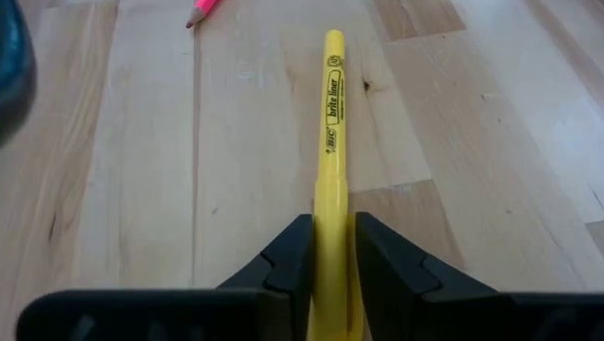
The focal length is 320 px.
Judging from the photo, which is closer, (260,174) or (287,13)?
(260,174)

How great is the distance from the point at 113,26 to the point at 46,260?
125 mm

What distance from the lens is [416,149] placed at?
0.412ft

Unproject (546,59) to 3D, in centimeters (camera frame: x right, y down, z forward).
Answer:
(11.0, -5.0, 14.1)

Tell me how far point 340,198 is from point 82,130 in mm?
119

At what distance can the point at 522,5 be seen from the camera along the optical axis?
0.16 metres

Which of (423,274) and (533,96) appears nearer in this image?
(423,274)

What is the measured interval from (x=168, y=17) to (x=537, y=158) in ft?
0.61

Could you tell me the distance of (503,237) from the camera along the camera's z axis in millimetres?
108

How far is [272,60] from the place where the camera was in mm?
153

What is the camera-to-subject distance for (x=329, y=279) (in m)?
0.10

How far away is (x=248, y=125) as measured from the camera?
0.14 meters

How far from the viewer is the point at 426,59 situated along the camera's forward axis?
14.7cm

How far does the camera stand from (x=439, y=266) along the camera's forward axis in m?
0.07

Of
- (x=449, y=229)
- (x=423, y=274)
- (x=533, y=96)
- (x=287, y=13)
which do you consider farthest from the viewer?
(x=287, y=13)

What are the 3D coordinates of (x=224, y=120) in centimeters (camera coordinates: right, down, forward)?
(-3.3, -2.2, 14.0)

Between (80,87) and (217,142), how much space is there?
8.0 centimetres

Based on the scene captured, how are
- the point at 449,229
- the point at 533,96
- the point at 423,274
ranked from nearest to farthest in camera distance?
the point at 423,274 → the point at 449,229 → the point at 533,96

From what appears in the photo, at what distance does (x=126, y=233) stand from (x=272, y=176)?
0.06 m

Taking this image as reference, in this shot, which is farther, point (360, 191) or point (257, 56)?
point (257, 56)

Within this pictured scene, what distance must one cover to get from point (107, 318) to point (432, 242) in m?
0.10

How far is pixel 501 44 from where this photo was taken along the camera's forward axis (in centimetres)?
14.8

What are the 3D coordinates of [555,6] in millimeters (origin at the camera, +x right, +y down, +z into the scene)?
(125, -81, 156)
